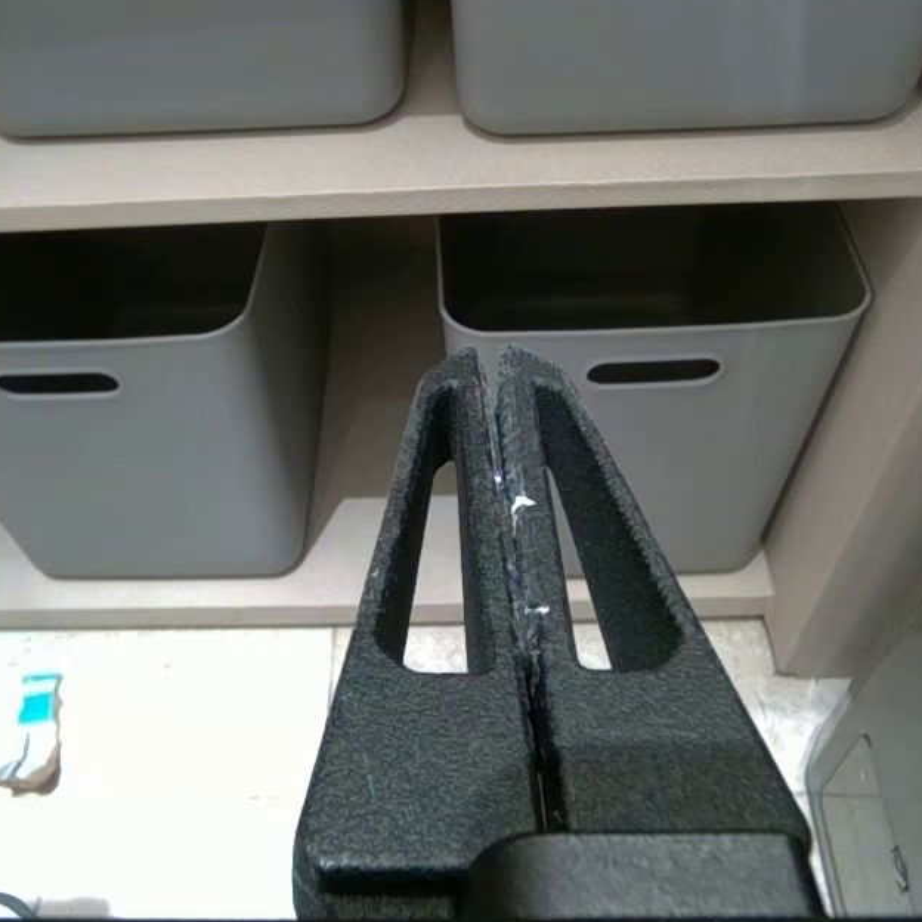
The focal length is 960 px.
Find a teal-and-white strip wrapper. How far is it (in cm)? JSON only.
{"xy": [28, 748], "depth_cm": 75.7}
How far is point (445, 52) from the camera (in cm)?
55.1
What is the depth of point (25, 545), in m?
0.770
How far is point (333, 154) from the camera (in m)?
0.502
